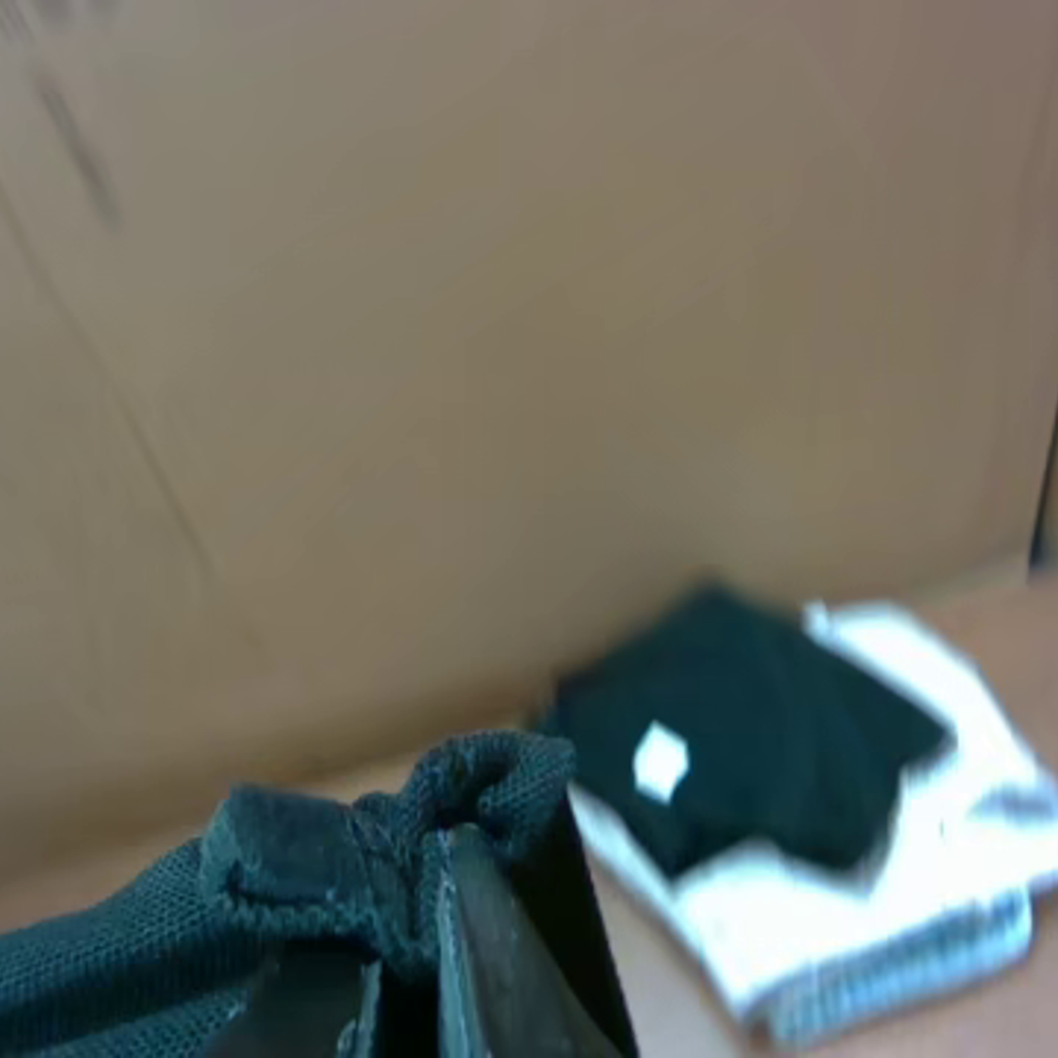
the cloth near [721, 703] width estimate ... 22.6 centimetres
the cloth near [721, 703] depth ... 64.4 centimetres
